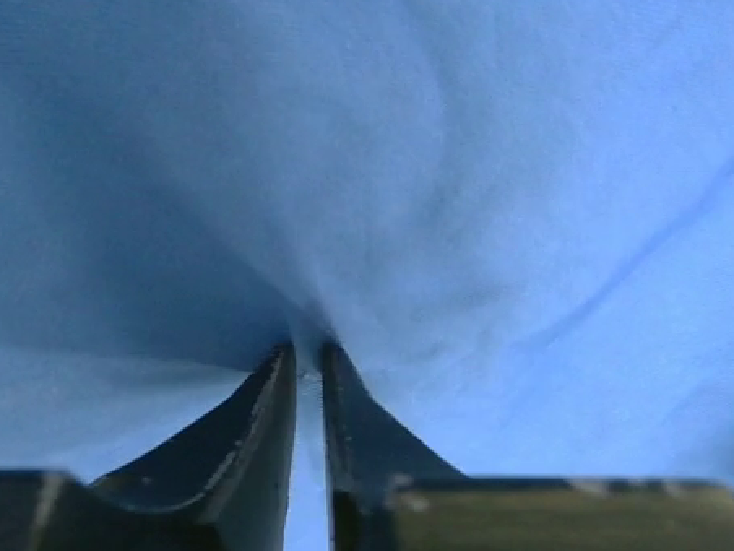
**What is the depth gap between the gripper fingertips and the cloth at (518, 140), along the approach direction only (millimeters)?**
19 mm

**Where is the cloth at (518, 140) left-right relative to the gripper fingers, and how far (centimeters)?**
right by 4.1 cm

